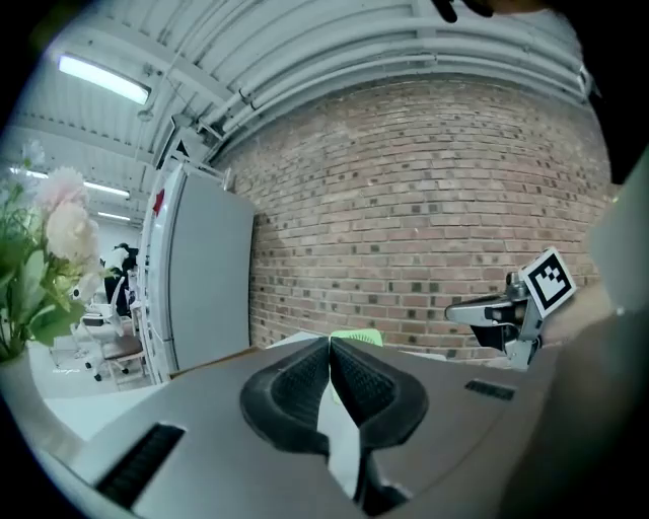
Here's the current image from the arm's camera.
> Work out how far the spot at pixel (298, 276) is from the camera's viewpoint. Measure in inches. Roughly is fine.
35 in.
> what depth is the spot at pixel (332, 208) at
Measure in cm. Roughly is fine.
82 cm.
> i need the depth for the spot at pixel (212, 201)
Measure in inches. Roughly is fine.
28 in.
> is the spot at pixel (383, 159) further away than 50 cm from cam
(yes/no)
Yes.
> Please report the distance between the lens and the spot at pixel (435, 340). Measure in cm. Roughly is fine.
55 cm.
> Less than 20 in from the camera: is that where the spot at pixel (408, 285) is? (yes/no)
No.
